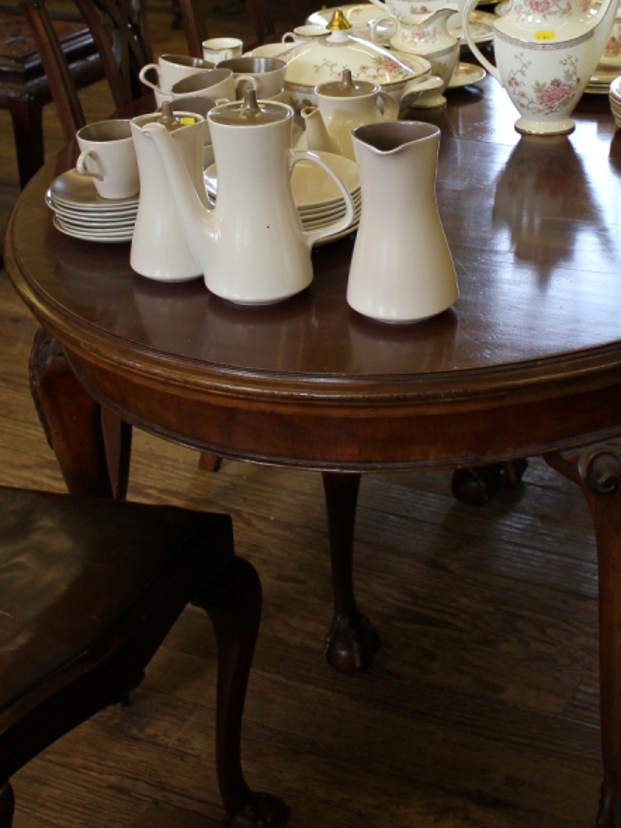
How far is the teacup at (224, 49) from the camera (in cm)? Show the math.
Edge pixels: (203, 53), (242, 47)
Physical size ≈ 5.7 cm
Size in the image = sqrt((242 - 203)^2 + (53 - 47)^2) = 39 px
Focal length ≈ 1240 px
Depth = focal length * physical size / size in the image = 1240 * 5.7 / 39 = 181.2 cm
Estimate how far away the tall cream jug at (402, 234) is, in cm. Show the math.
Edge pixels: (399, 120), (399, 324)
Physical size ≈ 18.3 cm
Size in the image = 324 - 120 = 204 px
Depth = focal length * physical size / size in the image = 1240 * 18.3 / 204 = 111.2 cm
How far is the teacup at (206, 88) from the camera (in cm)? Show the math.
Edge pixels: (171, 97), (236, 81)
Physical size ≈ 7.4 cm
Size in the image = sqrt((236 - 171)^2 + (97 - 81)^2) = 67 px
Depth = focal length * physical size / size in the image = 1240 * 7.4 / 67 = 137.0 cm
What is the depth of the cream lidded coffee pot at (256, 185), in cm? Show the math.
Edge pixels: (216, 107), (293, 296)
Physical size ≈ 18.6 cm
Size in the image = sqrt((293 - 216)^2 + (296 - 107)^2) = 204 px
Depth = focal length * physical size / size in the image = 1240 * 18.6 / 204 = 113.1 cm
